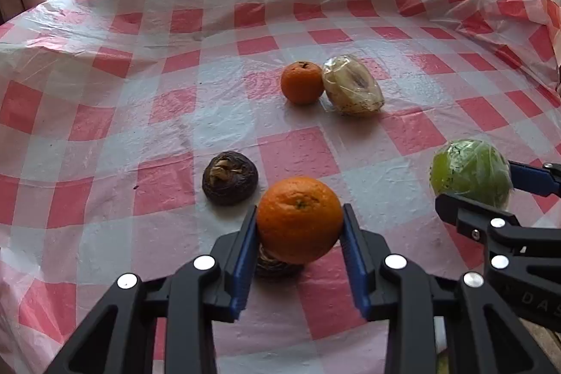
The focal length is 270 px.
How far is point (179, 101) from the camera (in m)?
0.273
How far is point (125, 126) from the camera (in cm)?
24.8
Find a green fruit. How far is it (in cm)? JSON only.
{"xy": [470, 168], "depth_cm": 13.0}
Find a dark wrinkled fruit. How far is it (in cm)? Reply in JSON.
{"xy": [229, 177], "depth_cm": 17.6}
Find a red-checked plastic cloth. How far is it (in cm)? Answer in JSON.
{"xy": [105, 98], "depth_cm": 27.3}
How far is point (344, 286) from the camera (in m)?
0.144
